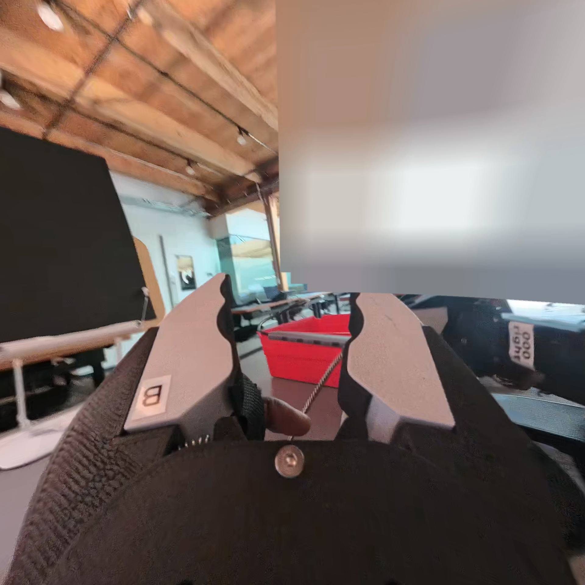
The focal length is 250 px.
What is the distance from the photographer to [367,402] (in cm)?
7.2

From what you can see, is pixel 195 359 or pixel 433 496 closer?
pixel 433 496

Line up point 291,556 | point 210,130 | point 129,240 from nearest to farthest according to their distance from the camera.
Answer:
point 291,556 < point 129,240 < point 210,130

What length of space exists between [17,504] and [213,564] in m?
0.406

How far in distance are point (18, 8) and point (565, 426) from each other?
12.957ft

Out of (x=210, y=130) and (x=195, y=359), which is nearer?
(x=195, y=359)

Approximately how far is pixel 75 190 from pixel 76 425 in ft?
2.231

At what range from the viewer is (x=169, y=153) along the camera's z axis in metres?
4.151

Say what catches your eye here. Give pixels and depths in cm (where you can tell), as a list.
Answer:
- hub [308,337]: 44.4 cm
- braided cable [323,378]
- red bin [300,364]: 47.4 cm

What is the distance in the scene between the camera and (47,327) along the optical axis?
0.408m

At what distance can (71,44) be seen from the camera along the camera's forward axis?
7.588 feet

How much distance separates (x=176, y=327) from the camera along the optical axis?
0.314 ft

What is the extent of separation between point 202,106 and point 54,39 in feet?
4.685

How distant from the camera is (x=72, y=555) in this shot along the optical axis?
0.126ft

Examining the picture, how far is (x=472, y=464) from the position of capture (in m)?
0.052

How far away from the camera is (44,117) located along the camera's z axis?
307.3cm

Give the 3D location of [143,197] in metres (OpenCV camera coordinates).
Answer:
(-2.889, -1.836, 4.764)

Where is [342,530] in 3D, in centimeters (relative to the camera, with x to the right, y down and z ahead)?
(0.8, 3.9, 4.1)
